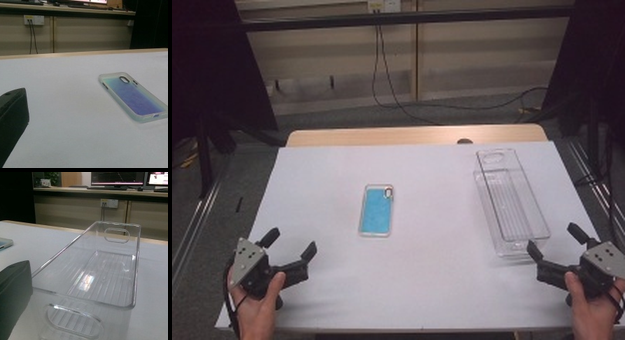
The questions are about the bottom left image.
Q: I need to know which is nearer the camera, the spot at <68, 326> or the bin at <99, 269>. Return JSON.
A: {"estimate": "spot at <68, 326>"}
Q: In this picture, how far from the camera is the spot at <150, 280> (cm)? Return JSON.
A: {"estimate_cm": 26.5}
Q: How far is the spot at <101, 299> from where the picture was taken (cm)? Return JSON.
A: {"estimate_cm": 22.7}
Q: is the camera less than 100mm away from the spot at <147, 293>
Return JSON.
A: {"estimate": false}
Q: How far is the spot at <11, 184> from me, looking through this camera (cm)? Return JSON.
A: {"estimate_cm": 132.9}
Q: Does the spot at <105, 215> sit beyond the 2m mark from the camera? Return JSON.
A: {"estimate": false}
